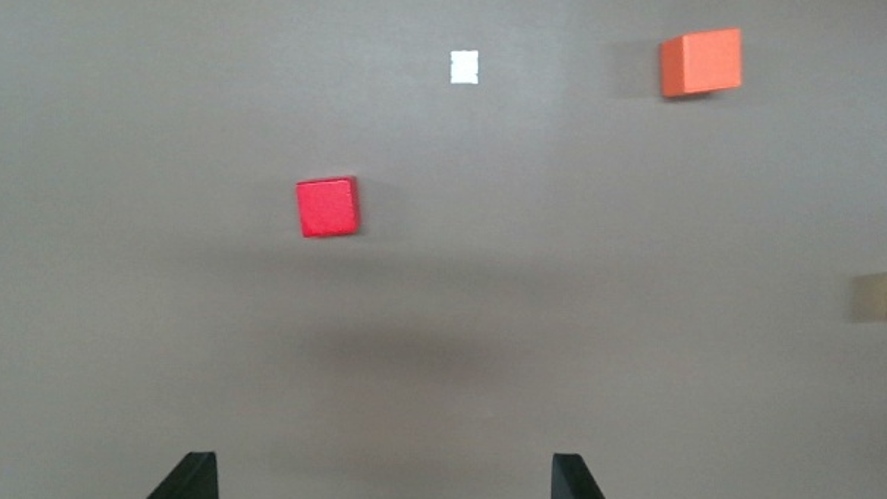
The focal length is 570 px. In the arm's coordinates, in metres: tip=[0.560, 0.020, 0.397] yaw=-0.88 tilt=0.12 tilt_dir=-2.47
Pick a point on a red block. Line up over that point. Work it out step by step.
Red block: at (327, 201)
Going straight down, the gripper lands at: (412, 229)
Error right in the image ≈ -0.074 m
Error up in the image ≈ 0.036 m
Image right, in the arm's axes = (cos(yaw), sin(yaw)) = (cos(-0.88), sin(-0.88)) = (0.637, -0.771)
Image up, in the arm's axes = (-sin(yaw), cos(yaw)) = (0.771, 0.637)
Move = error right × image right + error up × image up = -0.074 × (0.637, -0.771) + 0.036 × (0.771, 0.637) = (-0.019, 0.080) m
New position = tip + move = (0.560, 0.020) + (-0.019, 0.080) = (0.541, 0.100) m
Length of the move = √((-0.019)² + 0.080²) = 0.082 m
Lined up before moving (within 0.02 m)? 0.082 ≥ 0.02, so no
